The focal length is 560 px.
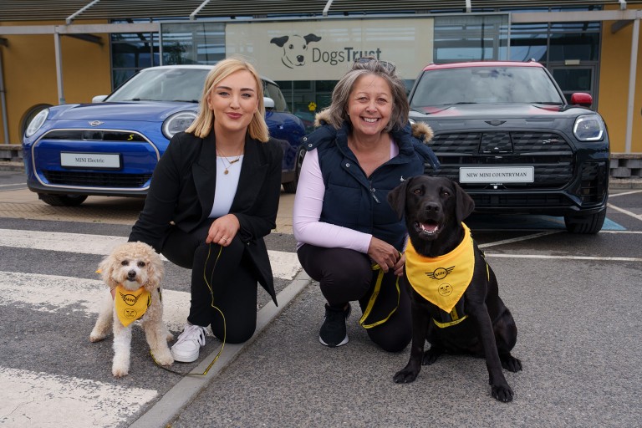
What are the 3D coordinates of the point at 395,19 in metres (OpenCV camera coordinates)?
(1.68, -4.36, 12.59)

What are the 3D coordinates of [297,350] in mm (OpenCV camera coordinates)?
(-133, 763, 3131)

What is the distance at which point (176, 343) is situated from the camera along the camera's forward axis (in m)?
2.98

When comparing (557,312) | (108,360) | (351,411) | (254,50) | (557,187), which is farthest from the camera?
(254,50)

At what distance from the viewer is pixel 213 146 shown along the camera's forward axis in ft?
10.2

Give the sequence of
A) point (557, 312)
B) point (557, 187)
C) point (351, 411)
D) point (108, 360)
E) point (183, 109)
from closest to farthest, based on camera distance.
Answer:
point (351, 411) → point (108, 360) → point (557, 312) → point (557, 187) → point (183, 109)

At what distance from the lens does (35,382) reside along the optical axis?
2.64 metres

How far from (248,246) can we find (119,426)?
3.90ft

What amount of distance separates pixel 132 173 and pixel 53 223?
1.21 meters

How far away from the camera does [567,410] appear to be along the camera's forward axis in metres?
2.46

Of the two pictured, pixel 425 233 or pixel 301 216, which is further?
pixel 301 216

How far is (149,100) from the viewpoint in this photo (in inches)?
266

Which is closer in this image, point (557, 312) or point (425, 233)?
point (425, 233)

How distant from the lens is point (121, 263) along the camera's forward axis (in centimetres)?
274

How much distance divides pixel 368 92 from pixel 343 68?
33.5 ft

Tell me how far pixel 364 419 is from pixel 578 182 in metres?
3.63

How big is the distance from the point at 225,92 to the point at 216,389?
1.56 metres

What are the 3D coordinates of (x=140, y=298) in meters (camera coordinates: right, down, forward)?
(-0.90, 0.42, 2.78)

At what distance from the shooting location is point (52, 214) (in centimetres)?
675

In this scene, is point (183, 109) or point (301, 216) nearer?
point (301, 216)

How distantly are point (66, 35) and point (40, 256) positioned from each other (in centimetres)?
1357

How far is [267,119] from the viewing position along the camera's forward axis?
7156 millimetres

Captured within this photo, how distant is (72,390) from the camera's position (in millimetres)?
2570
